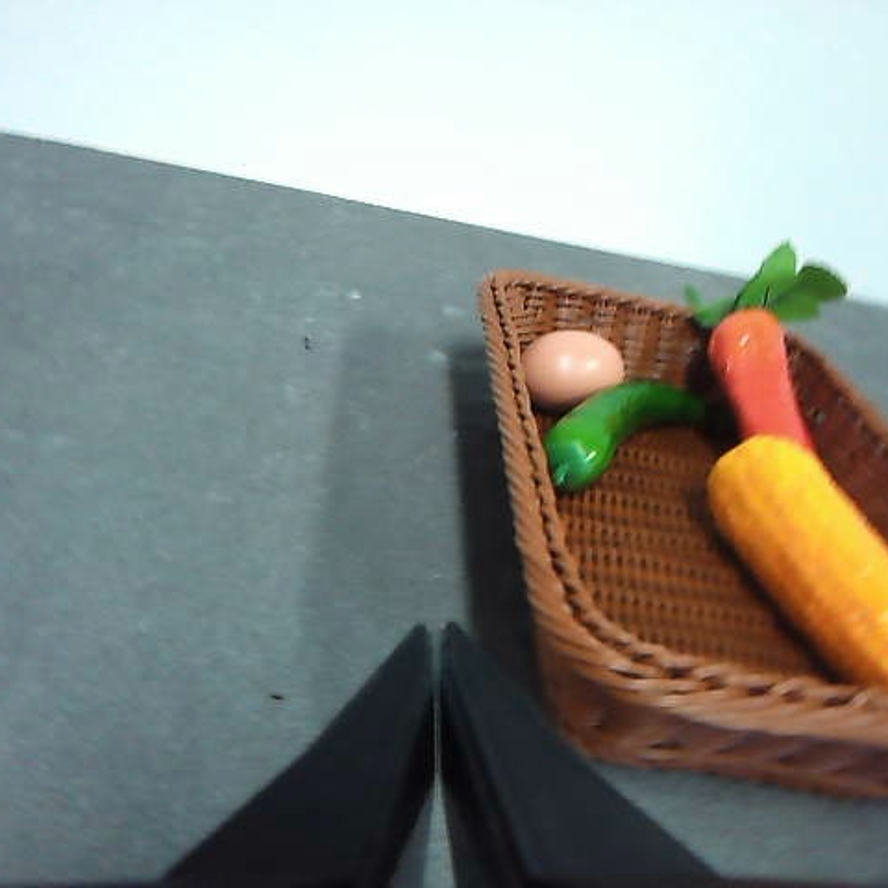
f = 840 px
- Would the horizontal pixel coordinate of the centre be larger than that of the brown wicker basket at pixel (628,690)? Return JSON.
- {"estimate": "no"}
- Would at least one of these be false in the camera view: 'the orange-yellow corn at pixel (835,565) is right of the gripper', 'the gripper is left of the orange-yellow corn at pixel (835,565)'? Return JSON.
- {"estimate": "no"}
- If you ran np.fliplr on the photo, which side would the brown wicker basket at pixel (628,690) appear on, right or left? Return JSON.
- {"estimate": "left"}
